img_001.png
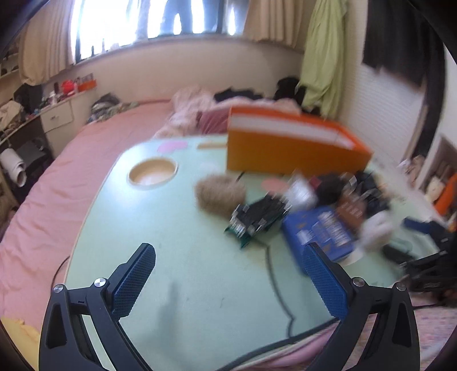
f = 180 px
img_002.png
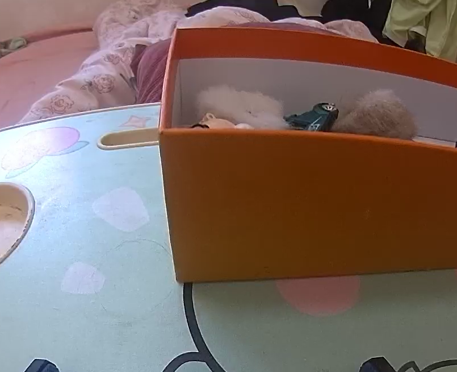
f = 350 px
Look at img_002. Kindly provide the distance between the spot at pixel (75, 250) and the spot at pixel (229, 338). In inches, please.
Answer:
3.1
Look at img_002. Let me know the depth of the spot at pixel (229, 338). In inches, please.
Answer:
4.6
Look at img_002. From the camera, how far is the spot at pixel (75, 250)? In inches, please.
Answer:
5.7
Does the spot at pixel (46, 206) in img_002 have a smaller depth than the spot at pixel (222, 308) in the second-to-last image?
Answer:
no
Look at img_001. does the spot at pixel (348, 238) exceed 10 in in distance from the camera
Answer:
no
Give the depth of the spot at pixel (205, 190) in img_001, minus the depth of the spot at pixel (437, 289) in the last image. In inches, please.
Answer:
2.2
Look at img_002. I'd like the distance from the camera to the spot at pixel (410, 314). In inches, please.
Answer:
4.9
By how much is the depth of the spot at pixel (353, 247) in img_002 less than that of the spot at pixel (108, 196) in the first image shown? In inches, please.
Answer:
3.6
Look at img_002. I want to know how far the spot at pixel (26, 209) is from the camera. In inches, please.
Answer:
6.5
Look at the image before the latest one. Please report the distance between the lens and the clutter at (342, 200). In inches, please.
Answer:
7.7
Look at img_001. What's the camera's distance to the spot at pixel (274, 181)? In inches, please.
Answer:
10.2
